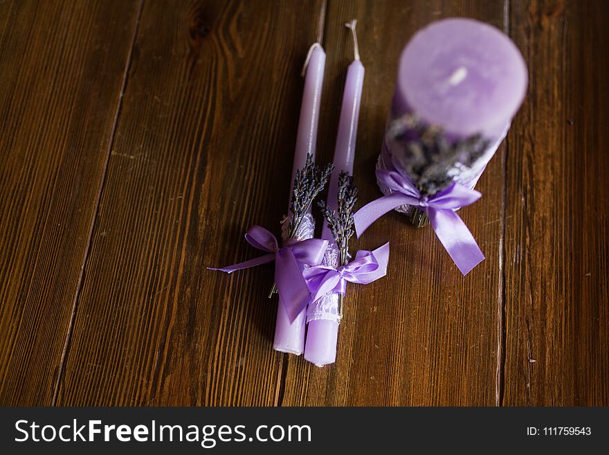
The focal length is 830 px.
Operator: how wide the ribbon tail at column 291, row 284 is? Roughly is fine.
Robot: roughly 18 mm
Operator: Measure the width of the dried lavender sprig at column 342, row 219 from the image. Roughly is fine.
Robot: Around 19 mm across.
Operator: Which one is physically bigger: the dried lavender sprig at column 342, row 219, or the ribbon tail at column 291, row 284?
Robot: It'd be the dried lavender sprig.
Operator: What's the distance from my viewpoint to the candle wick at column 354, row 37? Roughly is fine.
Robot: Maybe 615 mm.
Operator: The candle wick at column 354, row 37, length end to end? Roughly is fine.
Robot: I'd put the candle wick at column 354, row 37 at 29 mm.
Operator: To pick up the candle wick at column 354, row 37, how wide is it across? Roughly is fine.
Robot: roughly 3 mm
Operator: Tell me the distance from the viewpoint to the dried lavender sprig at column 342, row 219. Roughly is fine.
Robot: Around 533 mm.
